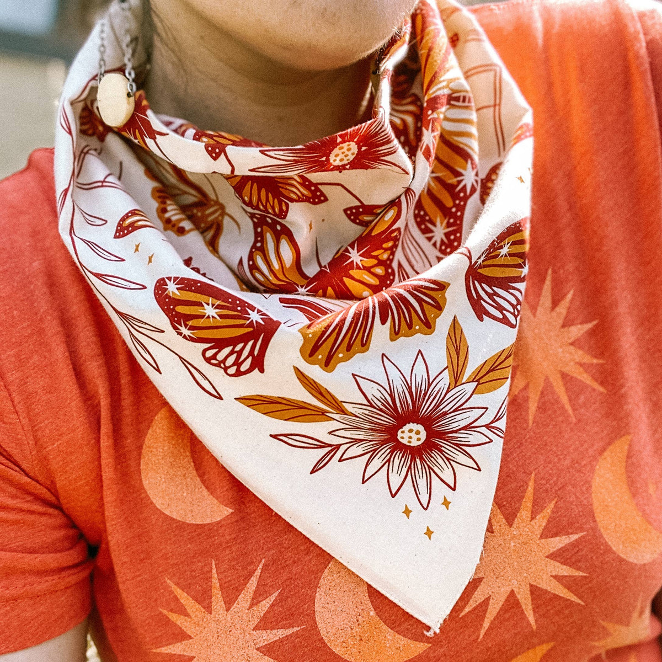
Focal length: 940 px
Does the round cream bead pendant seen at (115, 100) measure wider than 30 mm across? No.
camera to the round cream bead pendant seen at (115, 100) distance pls Approx. 354 mm.
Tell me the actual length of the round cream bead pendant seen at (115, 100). Approx. 20 mm.
